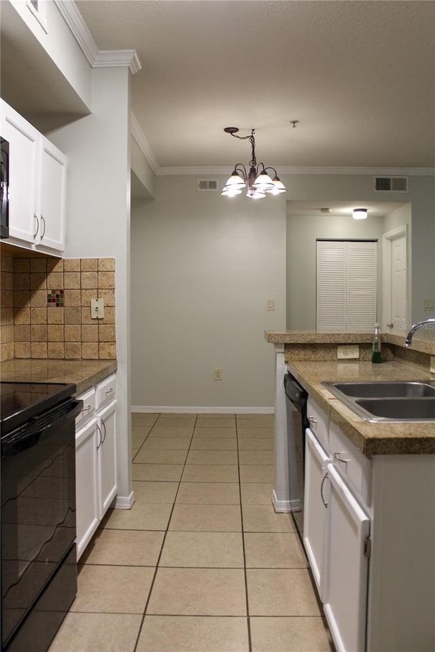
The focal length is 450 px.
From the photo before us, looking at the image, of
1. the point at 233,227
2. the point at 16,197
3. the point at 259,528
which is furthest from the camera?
the point at 233,227

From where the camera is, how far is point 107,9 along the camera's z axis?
2.18 m

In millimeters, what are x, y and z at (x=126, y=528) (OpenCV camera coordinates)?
(-485, 1084, 2410)

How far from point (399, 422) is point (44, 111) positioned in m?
2.47

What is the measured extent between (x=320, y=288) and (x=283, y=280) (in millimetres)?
1147

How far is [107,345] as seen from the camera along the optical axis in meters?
2.64

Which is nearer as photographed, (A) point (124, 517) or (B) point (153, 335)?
(A) point (124, 517)

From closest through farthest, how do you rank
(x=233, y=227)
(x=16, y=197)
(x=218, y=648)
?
(x=218, y=648) < (x=16, y=197) < (x=233, y=227)

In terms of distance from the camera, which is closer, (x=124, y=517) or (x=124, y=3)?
(x=124, y=3)

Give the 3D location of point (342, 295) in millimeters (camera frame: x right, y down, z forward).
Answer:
(1623, -400, 5840)

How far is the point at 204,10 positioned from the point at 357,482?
7.32 feet

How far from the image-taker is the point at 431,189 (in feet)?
16.0

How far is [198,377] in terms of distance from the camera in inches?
193

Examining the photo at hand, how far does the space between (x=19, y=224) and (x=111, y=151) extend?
0.84 meters

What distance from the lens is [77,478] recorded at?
188 cm

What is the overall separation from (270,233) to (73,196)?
2.59m

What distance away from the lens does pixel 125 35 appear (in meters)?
2.40

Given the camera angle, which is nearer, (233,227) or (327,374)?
(327,374)

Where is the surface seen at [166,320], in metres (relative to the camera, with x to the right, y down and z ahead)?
(-0.55, -0.06, 4.89)

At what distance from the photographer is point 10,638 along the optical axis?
1.28 metres

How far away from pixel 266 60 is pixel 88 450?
2372mm

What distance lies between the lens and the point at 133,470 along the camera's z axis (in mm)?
3250

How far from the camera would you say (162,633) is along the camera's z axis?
5.39ft
